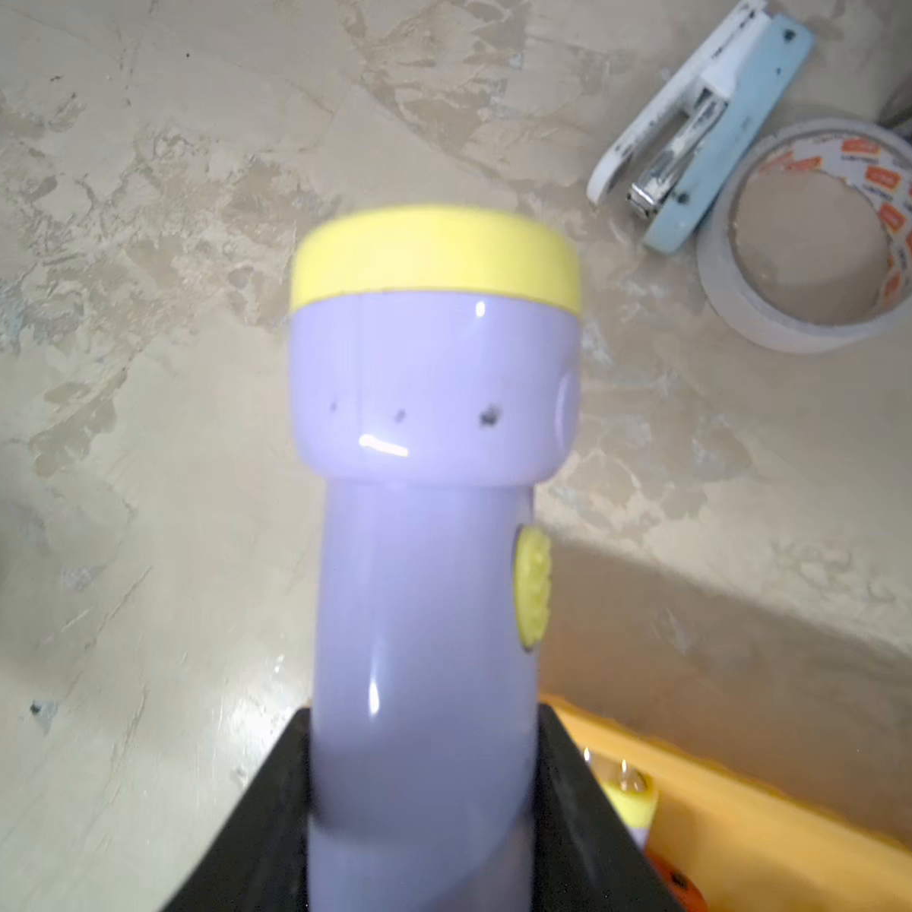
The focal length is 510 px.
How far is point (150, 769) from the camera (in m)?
0.271
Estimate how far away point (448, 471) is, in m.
0.072
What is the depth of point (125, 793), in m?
0.272
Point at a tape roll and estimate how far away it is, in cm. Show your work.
Pixel: (838, 147)
Endpoints: (787, 127), (857, 340)
Span in pixels = sqrt((857 - 787)^2 + (340 - 127)^2) = 224 px
True span: about 9.2 cm
Distance from the camera = focal length * true span / span in pixels = 510 * 9.2 / 224 = 20.9 cm
